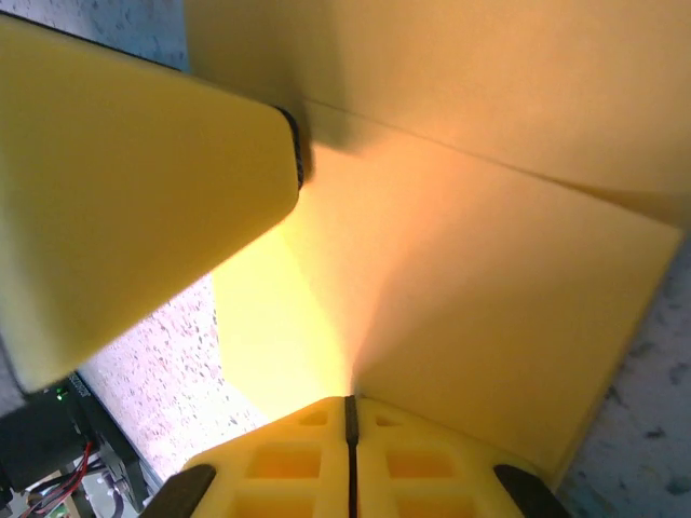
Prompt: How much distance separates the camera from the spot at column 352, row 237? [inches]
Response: 3.0

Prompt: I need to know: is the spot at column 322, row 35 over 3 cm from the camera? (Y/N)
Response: Y.

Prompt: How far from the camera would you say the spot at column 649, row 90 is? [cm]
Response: 4.1

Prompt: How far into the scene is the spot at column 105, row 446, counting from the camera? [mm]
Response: 328

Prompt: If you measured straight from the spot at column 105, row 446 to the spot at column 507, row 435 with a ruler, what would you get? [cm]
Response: 35.8

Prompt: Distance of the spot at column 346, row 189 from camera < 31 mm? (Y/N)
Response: N.

